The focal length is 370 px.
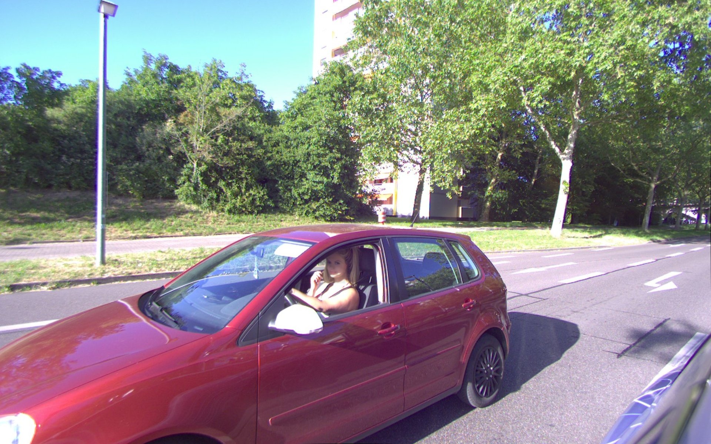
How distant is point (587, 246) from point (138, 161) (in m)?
24.5

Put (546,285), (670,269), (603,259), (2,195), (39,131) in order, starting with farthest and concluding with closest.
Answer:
(39,131)
(2,195)
(603,259)
(670,269)
(546,285)

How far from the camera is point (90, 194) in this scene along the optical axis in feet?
58.4

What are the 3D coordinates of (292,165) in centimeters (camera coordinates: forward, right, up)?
(2246, -355, 307)

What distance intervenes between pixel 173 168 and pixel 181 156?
3.03 ft

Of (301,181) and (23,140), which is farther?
(301,181)

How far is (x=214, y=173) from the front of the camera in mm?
19736

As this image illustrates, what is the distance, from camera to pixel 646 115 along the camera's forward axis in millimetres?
23080

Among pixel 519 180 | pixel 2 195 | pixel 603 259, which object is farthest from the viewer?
pixel 519 180

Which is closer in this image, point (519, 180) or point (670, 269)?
point (670, 269)

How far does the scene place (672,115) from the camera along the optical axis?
77.4 feet

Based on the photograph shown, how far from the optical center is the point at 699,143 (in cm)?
3054

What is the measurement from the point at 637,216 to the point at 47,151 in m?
77.6

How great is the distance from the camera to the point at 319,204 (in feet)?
73.8

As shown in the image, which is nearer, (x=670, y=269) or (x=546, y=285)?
(x=546, y=285)

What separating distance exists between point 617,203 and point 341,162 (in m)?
44.5

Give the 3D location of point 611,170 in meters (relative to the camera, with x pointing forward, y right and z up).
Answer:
(47.46, 33.70, 5.96)

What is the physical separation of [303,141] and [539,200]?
27.5 m

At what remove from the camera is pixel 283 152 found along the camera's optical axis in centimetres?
2234

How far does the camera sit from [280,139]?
2297 cm

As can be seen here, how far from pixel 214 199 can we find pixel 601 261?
1760cm

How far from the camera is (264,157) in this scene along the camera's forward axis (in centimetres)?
2198

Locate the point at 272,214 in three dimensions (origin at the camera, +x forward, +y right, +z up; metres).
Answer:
(20.80, -4.45, 0.21)
